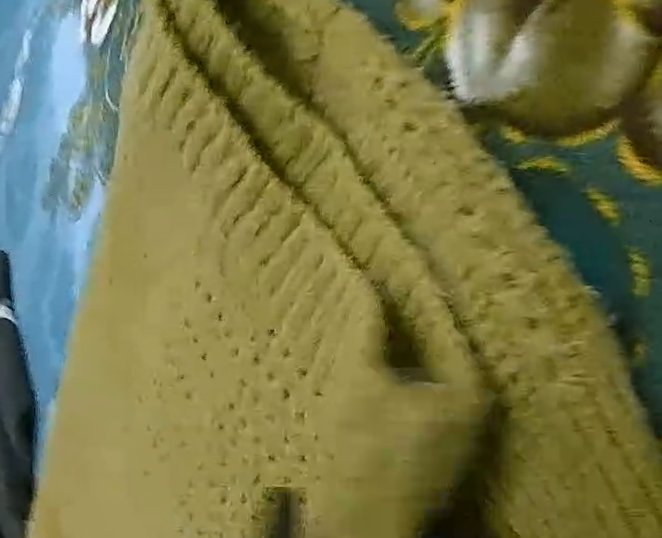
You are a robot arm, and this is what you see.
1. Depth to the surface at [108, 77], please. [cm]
It's roughly 36.9 cm from the lens.
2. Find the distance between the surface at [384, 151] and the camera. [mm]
Around 141 mm.
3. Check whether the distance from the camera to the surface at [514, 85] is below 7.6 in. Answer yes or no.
yes
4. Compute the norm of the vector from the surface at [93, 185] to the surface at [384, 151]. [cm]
About 29.2 cm apart.
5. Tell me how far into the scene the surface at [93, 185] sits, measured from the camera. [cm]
Somewhere near 37.0 cm.
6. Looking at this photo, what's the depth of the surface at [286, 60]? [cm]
It's roughly 16.8 cm from the lens.
